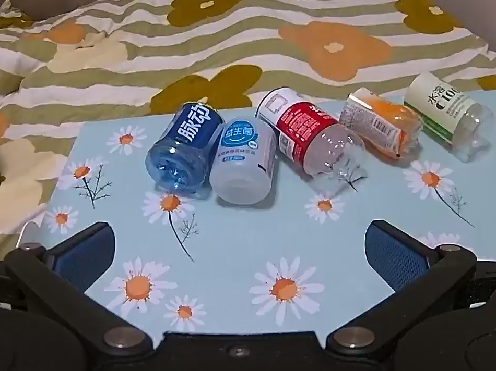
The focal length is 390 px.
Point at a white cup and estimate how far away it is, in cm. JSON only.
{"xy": [245, 161], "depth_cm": 35.9}
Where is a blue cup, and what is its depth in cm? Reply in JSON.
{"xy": [185, 148], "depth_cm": 38.2}
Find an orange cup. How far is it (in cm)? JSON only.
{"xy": [384, 125], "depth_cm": 39.7}
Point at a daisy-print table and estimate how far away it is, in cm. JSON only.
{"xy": [248, 245], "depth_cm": 35.6}
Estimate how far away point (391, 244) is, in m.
0.12
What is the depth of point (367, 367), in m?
0.06
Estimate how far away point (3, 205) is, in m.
0.64
